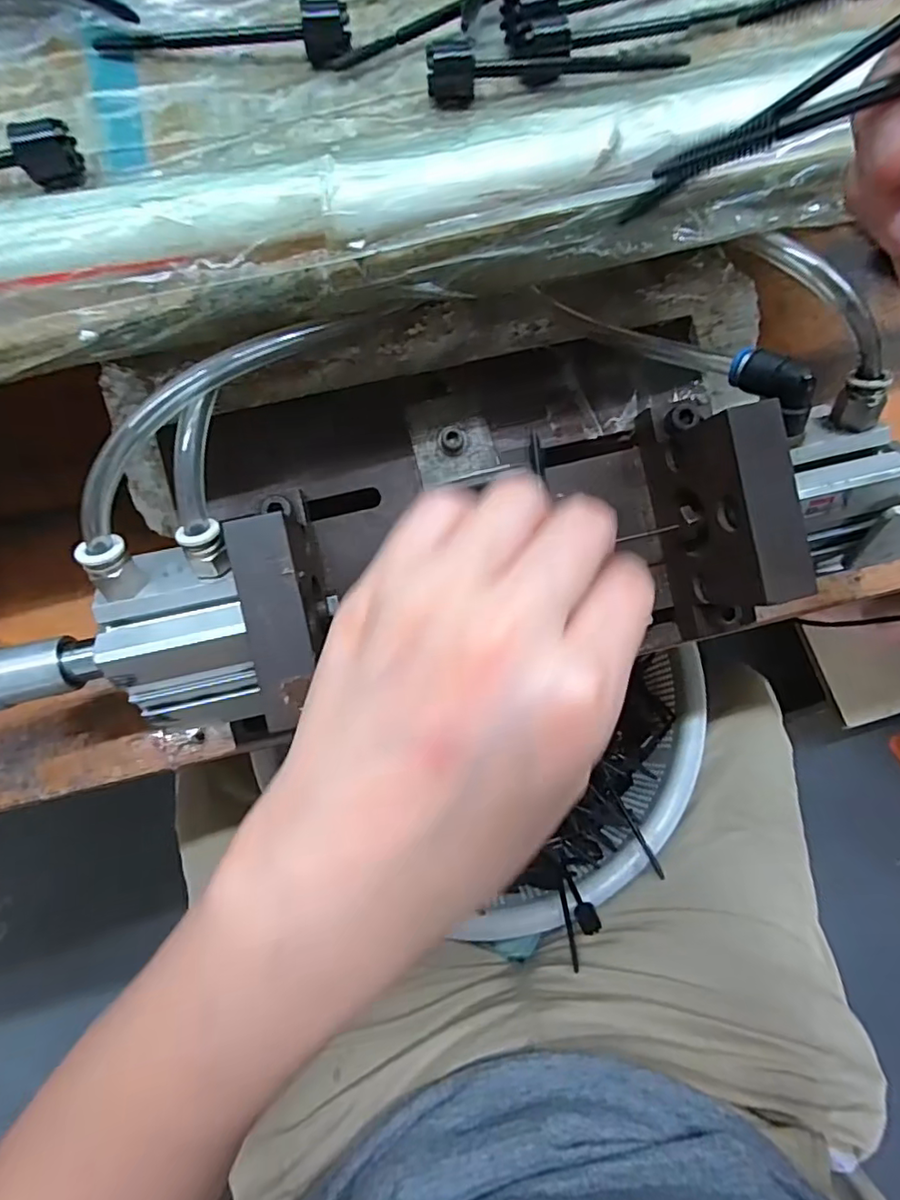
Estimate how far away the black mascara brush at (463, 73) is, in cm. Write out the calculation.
Edges: (426, 62), (690, 62)
True span parallel to the image plane: about 8.9 cm
Span in the image = 690 - 426 = 264 px
Focal length: about 570 px
Distance from the camera = focal length * true span / span in the image = 570 * 8.9 / 264 = 19.2 cm
